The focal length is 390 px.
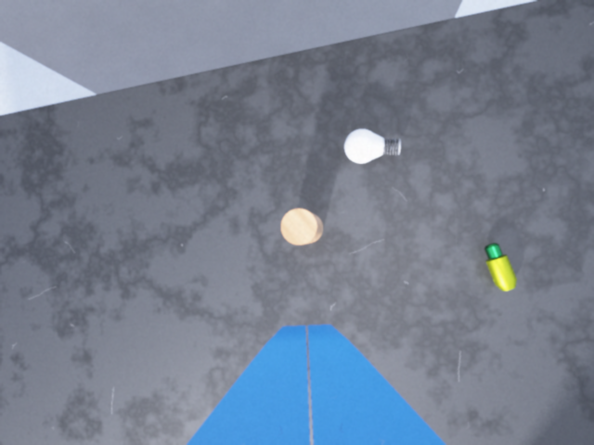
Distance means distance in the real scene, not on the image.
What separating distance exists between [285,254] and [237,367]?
0.13 meters

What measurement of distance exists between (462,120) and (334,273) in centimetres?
20.4

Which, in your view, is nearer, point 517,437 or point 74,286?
point 517,437

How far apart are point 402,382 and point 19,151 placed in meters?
0.51

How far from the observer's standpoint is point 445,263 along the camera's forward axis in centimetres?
39.6

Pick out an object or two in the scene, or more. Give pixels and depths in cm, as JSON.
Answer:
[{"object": "plug", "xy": [500, 267], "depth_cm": 37.0}, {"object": "cylinder", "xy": [301, 226], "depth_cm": 34.3}, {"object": "bulb", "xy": [369, 146], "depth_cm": 37.9}]

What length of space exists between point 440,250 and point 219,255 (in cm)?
23.2

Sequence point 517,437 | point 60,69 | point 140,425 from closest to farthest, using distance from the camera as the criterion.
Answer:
point 517,437 → point 140,425 → point 60,69

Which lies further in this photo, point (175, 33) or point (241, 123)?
point (175, 33)

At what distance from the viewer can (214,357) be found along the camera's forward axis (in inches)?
16.79

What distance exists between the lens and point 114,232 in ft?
1.47

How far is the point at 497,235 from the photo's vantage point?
1.278 feet

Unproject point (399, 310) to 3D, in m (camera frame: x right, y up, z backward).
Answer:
(0.105, -0.089, -0.401)

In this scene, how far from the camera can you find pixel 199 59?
92.4cm

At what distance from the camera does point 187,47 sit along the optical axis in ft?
2.83

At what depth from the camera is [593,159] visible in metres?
0.38

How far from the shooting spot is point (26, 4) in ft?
2.15

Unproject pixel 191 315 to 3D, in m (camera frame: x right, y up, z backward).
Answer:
(-0.116, -0.102, -0.431)
